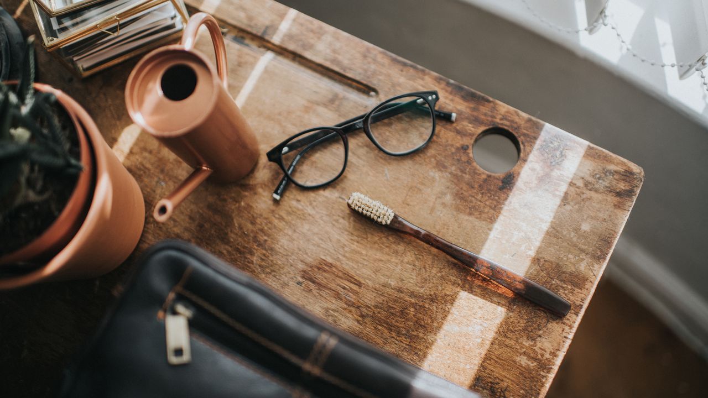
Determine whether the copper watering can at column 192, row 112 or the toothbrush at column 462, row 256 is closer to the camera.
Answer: the copper watering can
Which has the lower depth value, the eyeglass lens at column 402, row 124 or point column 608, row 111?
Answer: the eyeglass lens at column 402, row 124
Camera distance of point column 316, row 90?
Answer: ~397 millimetres
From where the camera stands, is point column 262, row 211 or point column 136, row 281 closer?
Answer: point column 136, row 281
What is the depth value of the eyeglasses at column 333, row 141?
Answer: ~390 millimetres
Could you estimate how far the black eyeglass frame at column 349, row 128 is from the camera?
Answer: ~387 millimetres
